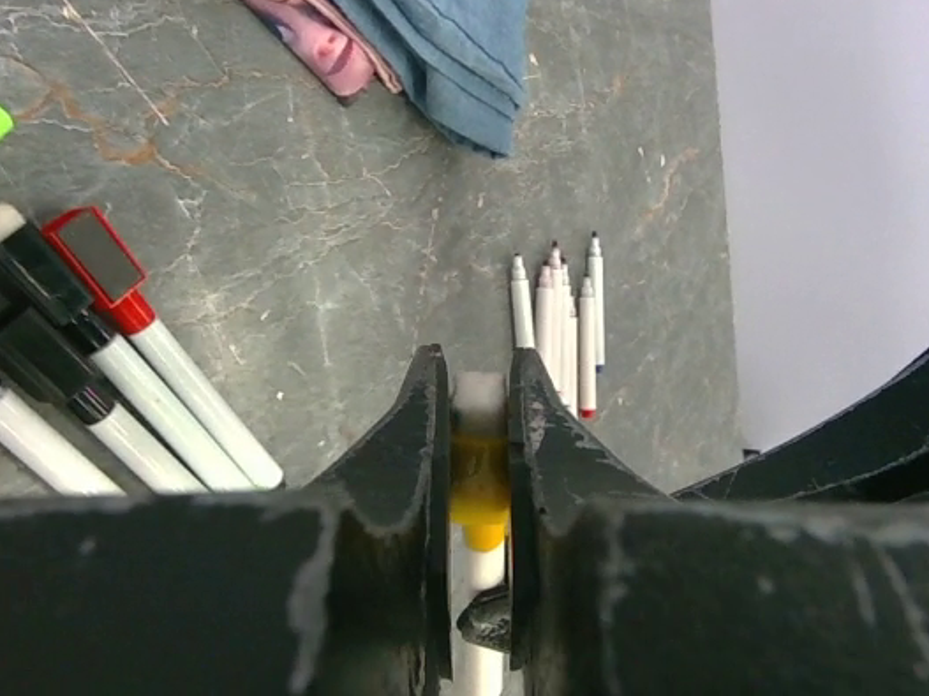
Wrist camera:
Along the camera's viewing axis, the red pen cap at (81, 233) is 16.5 cm out.
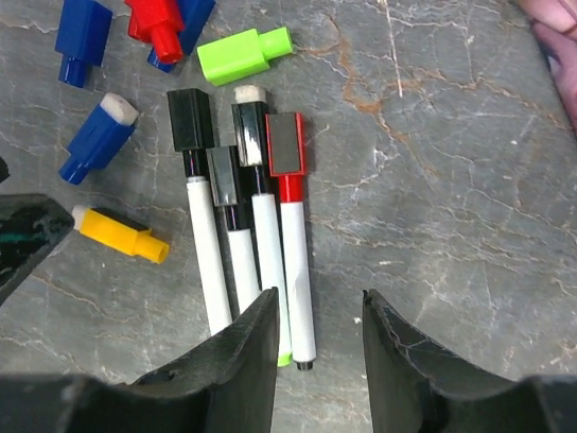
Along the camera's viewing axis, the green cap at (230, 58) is 15.3 cm out.
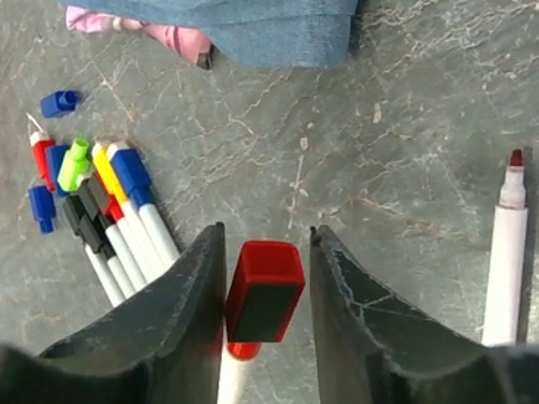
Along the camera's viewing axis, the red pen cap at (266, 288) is 12.1 cm out.
